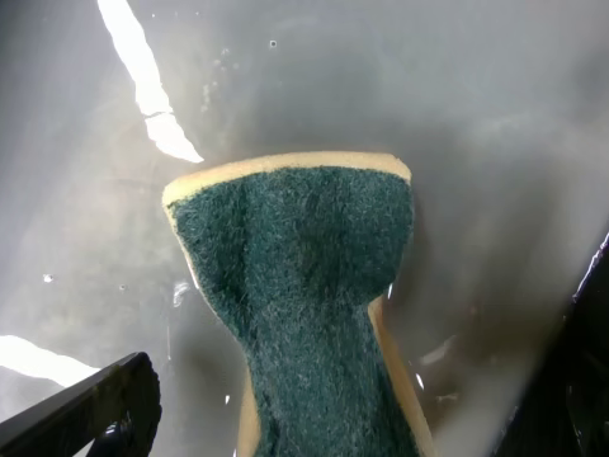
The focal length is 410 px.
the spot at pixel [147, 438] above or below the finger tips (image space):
below
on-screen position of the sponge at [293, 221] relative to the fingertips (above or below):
above
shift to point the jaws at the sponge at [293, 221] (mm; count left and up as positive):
[14, 34]
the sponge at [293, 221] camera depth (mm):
89
